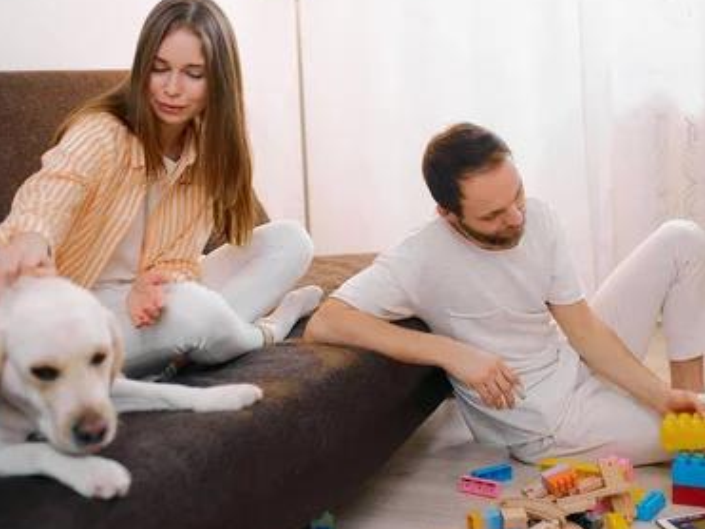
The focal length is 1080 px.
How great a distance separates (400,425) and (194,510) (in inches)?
31.0

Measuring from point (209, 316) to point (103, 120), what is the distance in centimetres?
41

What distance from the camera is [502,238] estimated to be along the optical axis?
215 centimetres

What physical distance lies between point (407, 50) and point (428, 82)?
0.43 feet

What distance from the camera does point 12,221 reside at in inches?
66.4

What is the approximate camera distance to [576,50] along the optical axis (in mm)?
3479

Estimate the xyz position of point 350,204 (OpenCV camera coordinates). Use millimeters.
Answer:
(-6, -217, 3898)

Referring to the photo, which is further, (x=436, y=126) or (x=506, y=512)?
(x=436, y=126)

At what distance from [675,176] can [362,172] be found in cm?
110

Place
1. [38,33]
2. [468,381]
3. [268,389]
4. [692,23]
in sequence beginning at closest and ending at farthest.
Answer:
[268,389] < [468,381] < [38,33] < [692,23]

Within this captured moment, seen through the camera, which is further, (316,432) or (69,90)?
(69,90)

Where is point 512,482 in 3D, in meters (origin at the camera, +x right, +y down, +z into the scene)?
(0.34, 0.47, 2.30)

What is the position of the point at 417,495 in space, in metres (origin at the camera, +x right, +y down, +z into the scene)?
(0.14, 0.49, 2.29)

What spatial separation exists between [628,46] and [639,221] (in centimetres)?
57

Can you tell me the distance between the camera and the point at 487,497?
224 cm

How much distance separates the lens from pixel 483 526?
207 centimetres

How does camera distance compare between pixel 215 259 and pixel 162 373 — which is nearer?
pixel 162 373

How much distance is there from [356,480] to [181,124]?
75 cm

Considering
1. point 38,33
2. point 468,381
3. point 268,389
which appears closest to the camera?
point 268,389

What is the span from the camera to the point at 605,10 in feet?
11.2

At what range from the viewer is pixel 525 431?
7.55 feet

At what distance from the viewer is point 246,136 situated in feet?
7.05

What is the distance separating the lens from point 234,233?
2242 mm
